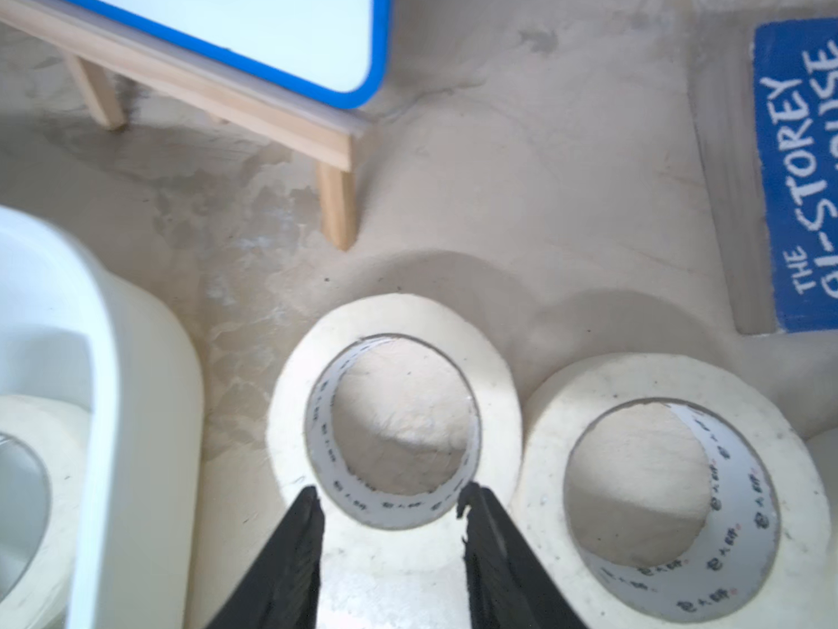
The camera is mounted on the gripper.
the wooden stand at (x=321, y=131) or the roll at (x=739, y=584) nearest fingertips: wooden stand
